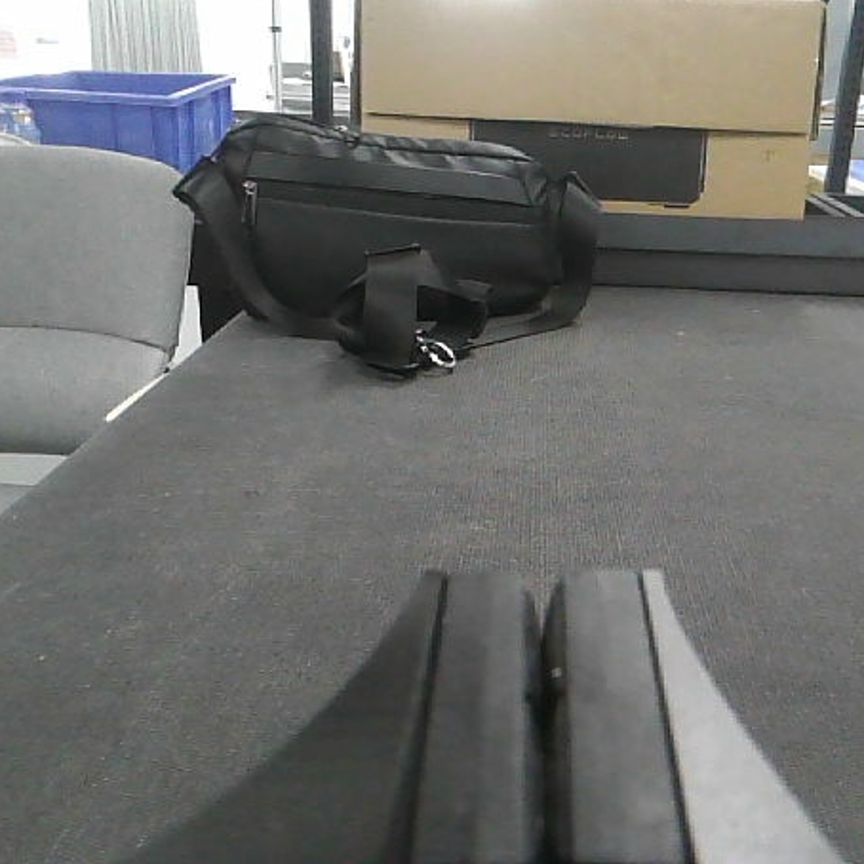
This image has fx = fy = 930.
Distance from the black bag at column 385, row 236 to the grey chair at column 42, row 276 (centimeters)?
64.6 cm.

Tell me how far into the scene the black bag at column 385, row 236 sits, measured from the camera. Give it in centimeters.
79.2 cm.

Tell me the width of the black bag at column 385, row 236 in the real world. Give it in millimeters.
329 mm.

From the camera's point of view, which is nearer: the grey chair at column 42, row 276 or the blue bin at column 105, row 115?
The grey chair.

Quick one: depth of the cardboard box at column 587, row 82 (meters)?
0.917 m.

